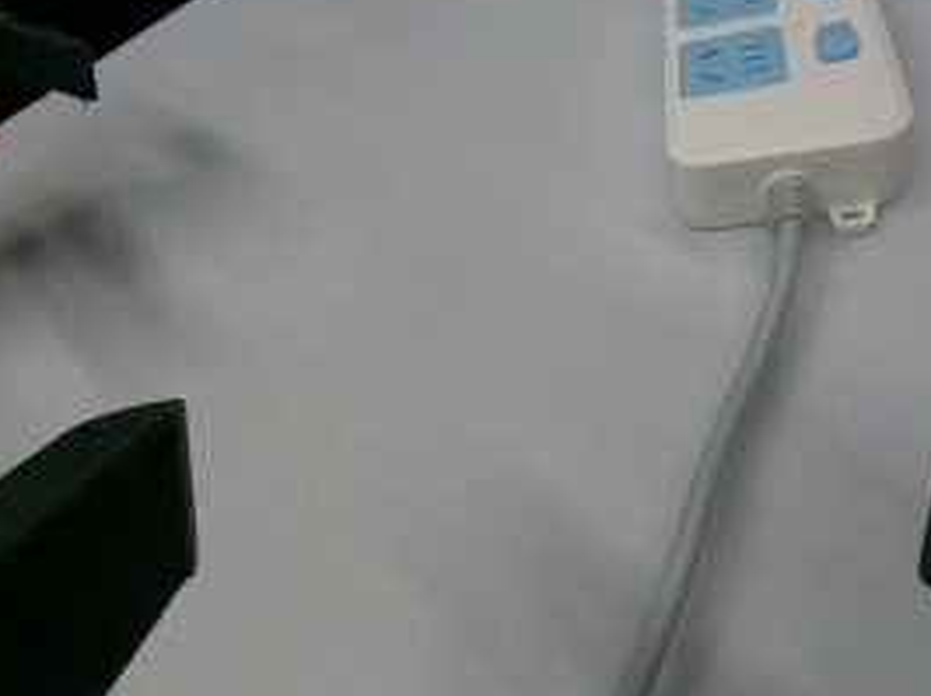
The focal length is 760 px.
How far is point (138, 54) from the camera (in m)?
0.509
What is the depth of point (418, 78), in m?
0.371
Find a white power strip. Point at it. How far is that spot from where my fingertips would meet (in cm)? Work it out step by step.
Where the fingertips would meet: at (538, 411), depth: about 11.2 cm
White power strip: at (785, 92), depth: about 23.8 cm
Forward = object depth - fingertip depth = 23.8 - 11.2 = 12.6 cm
Right of the fingertips: about 8.8 cm
Down from the fingertips: about -9.3 cm
Distance = sqrt(forward^2 + right^2 + down^2) = sqrt(12.6^2 + 8.8^2 + (-9.3)^2) = 18.0 cm
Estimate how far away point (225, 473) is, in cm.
25.7
